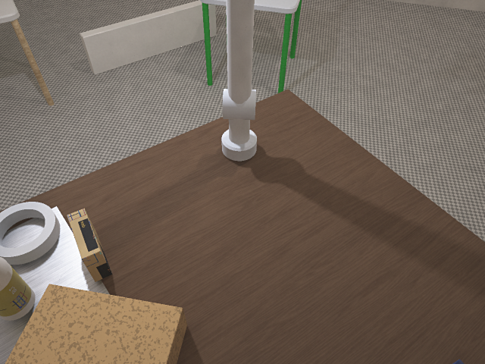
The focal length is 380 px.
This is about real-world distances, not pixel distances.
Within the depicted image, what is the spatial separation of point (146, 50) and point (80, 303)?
1918 mm

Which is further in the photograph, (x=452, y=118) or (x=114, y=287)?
(x=452, y=118)

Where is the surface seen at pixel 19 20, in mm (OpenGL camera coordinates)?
(-1450, 1051, -2480)

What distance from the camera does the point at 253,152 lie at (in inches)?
29.63

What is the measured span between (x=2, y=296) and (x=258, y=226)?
0.381 metres

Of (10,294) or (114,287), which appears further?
(114,287)

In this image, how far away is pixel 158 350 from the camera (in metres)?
0.460

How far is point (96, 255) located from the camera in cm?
54.0

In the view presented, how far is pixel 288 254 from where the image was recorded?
0.619 m

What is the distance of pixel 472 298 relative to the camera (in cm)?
57.3

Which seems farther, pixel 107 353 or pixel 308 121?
pixel 308 121

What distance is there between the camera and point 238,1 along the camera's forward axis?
0.534 metres

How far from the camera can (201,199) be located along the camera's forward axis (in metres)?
0.692

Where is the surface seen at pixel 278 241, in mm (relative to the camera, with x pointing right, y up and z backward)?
(60, -99, -635)

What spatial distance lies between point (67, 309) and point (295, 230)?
14.30 inches

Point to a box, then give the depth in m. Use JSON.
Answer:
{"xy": [89, 245], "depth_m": 0.545}

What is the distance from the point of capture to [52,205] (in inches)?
26.74

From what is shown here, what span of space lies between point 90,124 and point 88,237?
1.392m
